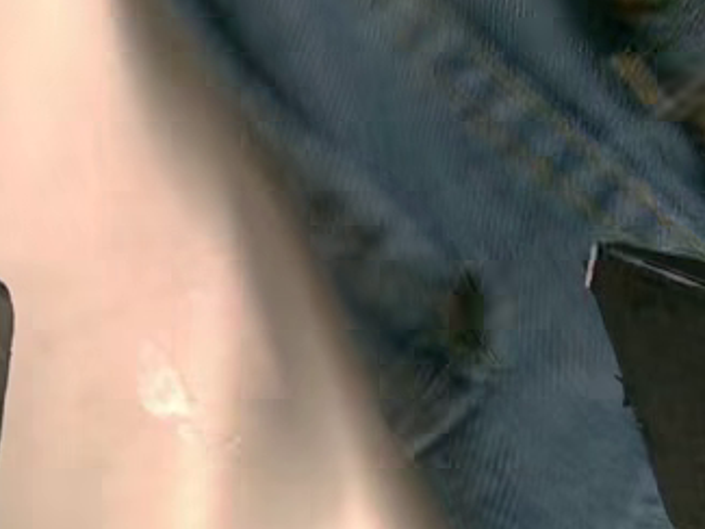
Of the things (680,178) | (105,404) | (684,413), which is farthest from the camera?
(680,178)

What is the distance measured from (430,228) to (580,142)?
32 mm

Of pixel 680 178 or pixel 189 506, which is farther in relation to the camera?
pixel 680 178

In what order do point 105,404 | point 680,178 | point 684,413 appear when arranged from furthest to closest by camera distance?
point 680,178, point 105,404, point 684,413

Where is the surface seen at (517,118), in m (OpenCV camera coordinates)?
(0.025, -0.023, 0.136)

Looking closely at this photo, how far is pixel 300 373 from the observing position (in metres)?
0.127

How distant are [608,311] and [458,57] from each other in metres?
0.053

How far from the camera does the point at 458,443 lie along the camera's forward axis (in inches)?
4.94

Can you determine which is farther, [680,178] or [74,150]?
[680,178]

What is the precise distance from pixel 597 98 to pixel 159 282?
0.079 m

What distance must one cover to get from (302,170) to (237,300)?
0.022m

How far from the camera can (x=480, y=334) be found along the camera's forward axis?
124 millimetres

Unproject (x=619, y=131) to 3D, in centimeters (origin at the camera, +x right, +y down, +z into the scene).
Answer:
(4.4, -2.3, 14.6)

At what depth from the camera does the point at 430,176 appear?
0.128 m

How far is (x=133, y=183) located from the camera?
0.121 metres

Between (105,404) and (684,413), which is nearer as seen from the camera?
(684,413)

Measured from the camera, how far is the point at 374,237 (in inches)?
4.80

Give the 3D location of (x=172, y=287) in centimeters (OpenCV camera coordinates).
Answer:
(-2.6, 0.3, 12.2)

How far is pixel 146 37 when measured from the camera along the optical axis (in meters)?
0.125

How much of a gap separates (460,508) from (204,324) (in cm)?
4.5

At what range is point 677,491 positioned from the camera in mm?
89

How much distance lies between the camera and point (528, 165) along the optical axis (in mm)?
136
